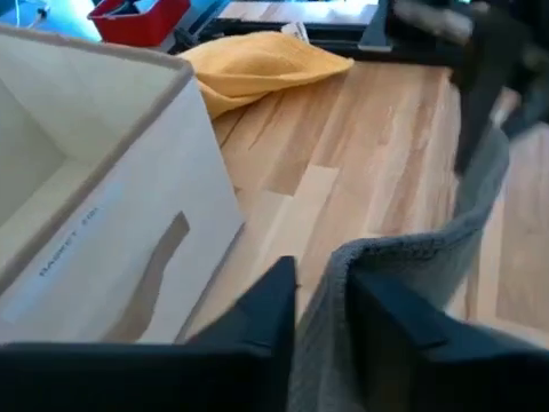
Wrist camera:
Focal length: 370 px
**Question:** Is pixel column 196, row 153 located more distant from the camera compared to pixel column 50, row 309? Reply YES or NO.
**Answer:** YES.

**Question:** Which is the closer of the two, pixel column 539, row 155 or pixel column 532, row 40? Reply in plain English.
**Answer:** Going with pixel column 532, row 40.

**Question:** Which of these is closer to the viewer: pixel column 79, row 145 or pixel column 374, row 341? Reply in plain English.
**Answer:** Pretty sure it's pixel column 374, row 341.

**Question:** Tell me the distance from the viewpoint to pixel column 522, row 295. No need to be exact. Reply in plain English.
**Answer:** I'd say 336 mm.

